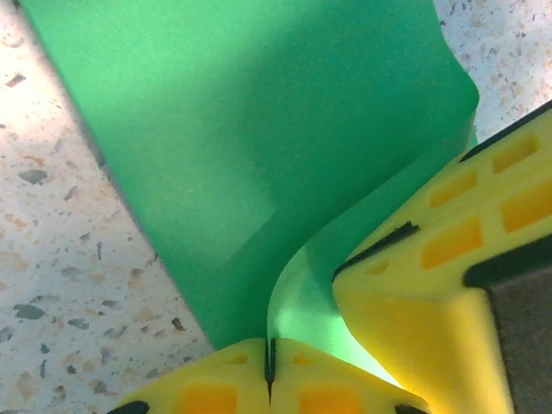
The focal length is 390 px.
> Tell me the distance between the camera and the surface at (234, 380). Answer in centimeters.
6.9
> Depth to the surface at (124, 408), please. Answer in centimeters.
5.9
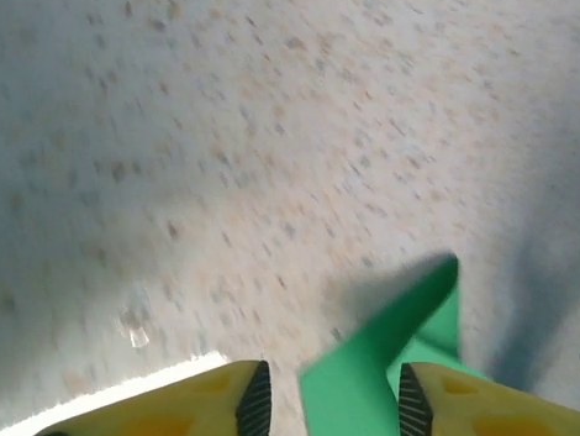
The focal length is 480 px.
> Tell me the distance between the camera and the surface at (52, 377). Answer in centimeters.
10.4
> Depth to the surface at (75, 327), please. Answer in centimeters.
10.5
